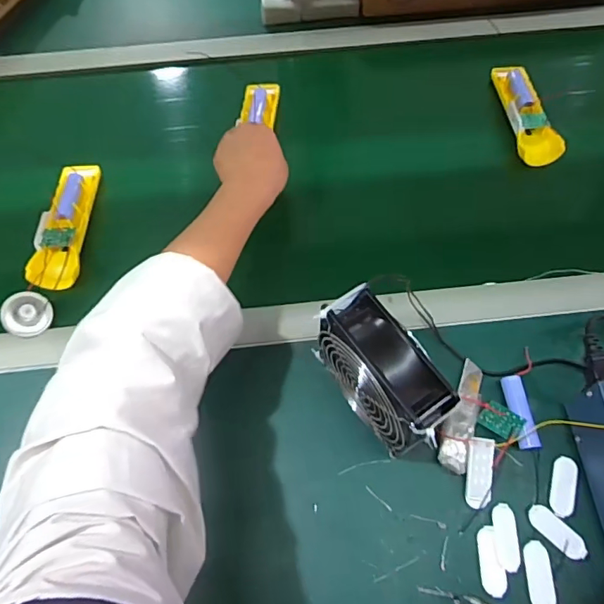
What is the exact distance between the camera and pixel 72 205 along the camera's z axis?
1.832ft

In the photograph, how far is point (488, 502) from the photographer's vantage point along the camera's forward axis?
0.417 m

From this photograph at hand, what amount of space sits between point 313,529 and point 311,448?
0.219 ft

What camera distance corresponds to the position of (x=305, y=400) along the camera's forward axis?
0.468 m

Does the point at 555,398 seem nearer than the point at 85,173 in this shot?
Yes

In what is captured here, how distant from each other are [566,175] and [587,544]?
3.198ft

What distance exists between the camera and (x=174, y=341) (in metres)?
0.346

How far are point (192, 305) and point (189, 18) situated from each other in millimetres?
595

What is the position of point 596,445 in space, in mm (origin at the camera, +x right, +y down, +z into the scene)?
(249, 121, 415)

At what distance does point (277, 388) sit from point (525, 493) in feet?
0.776

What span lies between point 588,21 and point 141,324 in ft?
2.562

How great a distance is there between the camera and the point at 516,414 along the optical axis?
1.460ft

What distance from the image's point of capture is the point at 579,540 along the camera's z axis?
1.312 feet

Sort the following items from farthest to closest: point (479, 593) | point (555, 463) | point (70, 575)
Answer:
point (555, 463) → point (479, 593) → point (70, 575)

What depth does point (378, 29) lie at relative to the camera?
734 mm

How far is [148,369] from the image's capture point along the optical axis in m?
0.313

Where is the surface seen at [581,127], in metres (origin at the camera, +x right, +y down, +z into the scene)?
(0.621, -0.387, 1.094)

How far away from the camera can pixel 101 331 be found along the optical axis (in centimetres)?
33.5

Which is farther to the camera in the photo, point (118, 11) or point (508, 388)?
point (118, 11)

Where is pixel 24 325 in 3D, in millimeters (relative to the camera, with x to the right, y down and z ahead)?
(-280, 24, 500)

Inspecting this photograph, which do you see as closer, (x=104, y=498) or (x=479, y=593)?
(x=104, y=498)

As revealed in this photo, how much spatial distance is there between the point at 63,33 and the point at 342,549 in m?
0.784

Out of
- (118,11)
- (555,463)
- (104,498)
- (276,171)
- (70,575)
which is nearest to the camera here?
(70,575)
